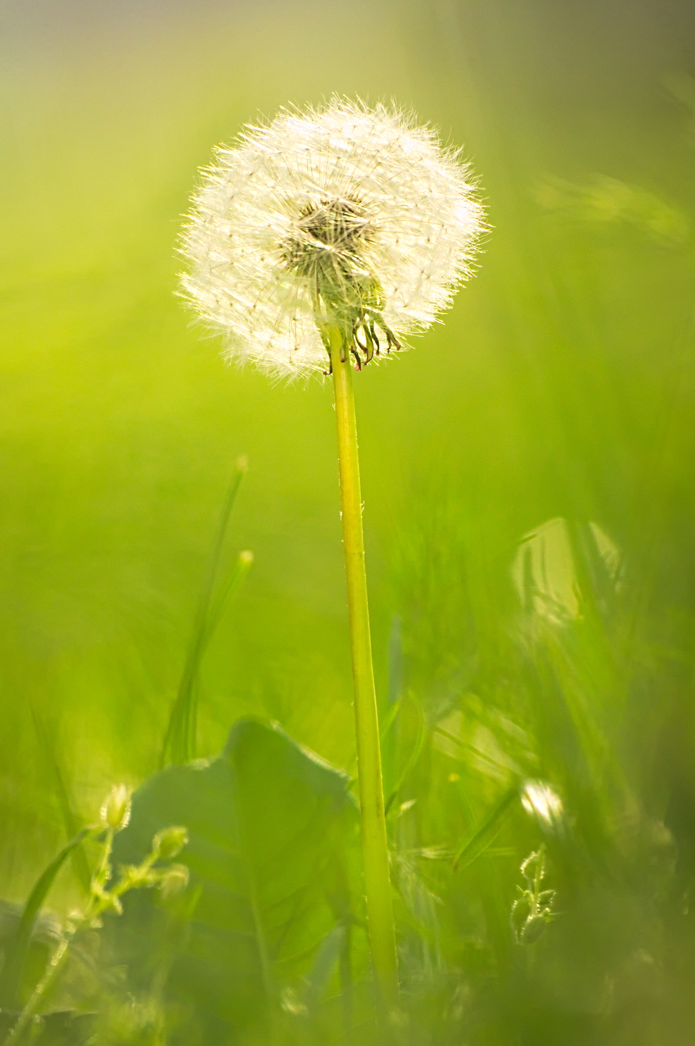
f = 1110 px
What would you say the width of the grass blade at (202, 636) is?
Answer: 0.3 centimeters
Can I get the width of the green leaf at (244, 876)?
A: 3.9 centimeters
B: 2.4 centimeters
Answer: A: 3.9 centimeters
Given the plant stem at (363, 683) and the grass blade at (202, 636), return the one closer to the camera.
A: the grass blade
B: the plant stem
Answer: B: the plant stem
